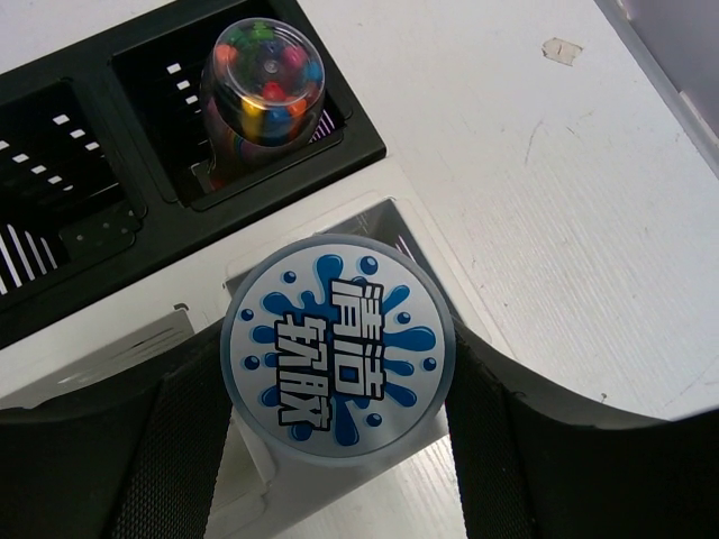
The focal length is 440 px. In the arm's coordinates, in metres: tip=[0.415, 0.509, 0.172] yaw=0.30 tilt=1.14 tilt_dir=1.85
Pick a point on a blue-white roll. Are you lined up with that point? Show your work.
Blue-white roll: at (337, 348)
Going straight down, the gripper lands at: (341, 325)
Error right in the image ≈ -0.001 m
Error up in the image ≈ -0.011 m
Image right, in the arm's axes = (cos(yaw), sin(yaw)) = (cos(0.30), sin(0.30)) = (0.955, 0.296)
Image up, in the arm's axes = (-sin(yaw), cos(yaw)) = (-0.296, 0.955)
Move = error right × image right + error up × image up = -0.001 × (0.955, 0.296) + (-0.011) × (-0.296, 0.955) = (0.002, -0.011) m
Goal = tip + move = (0.415, 0.509) + (0.002, -0.011) = (0.417, 0.498) m
Distance to move = √(0.002² + (-0.011)²) = 0.011 m
Lined up (within 0.02 m)? 0.011 < 0.02, so yes
